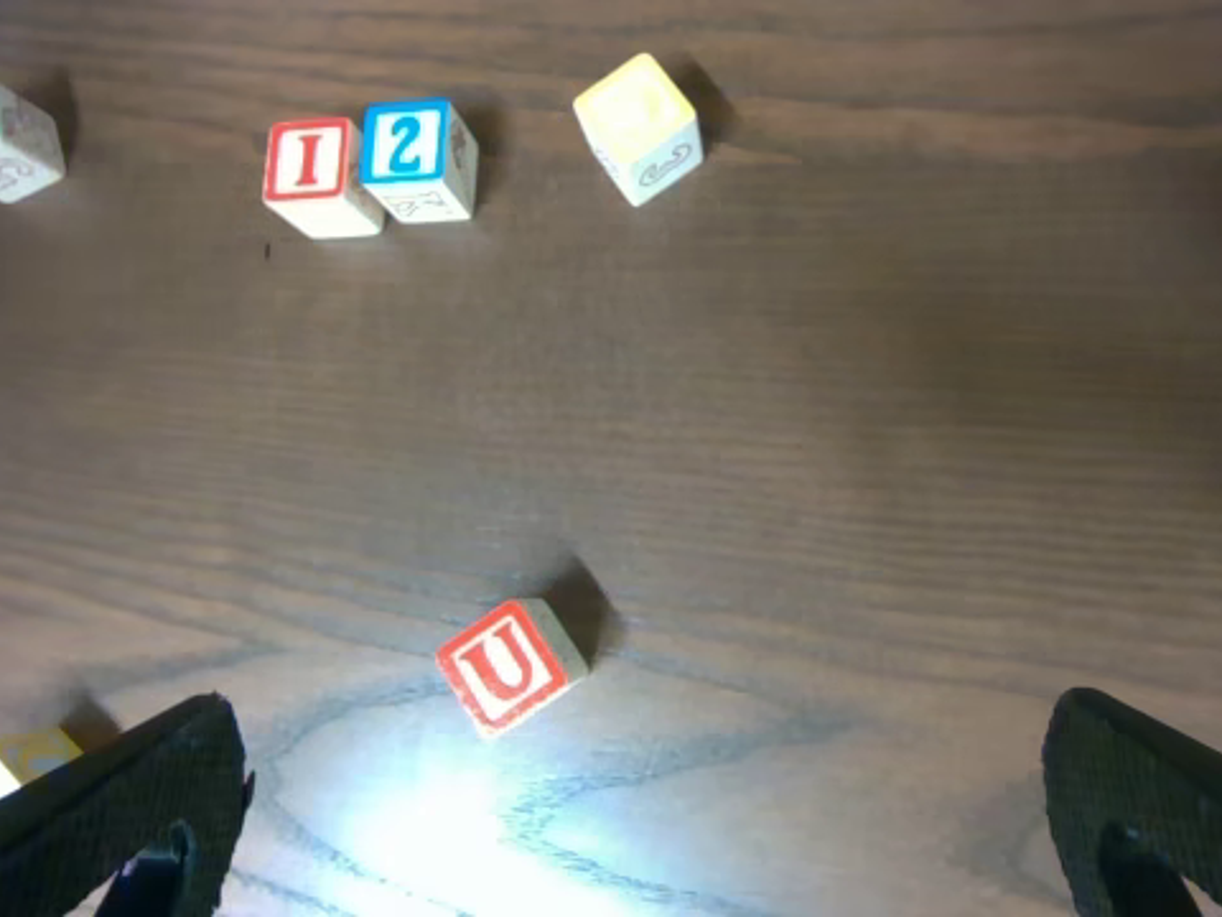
Prompt: Should the pale block located at <314, 192> be moved right or left so that it lands in the horizontal middle of the photo?
Response: right

Prompt: Does the white block located at <421, 156> have a width smaller than 0.02m? Reply YES or NO.
Response: NO

Prompt: The camera is staying still. Which way should the white block located at <421, 156> move so it's centred from side to side in the photo?
Response: right

